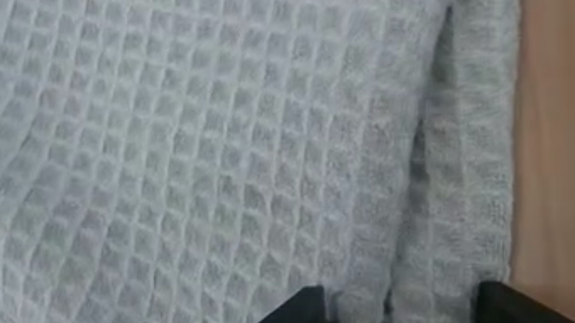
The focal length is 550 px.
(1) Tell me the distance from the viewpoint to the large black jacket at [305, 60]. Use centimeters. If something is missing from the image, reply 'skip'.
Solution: skip
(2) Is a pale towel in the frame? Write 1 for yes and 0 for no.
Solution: 1
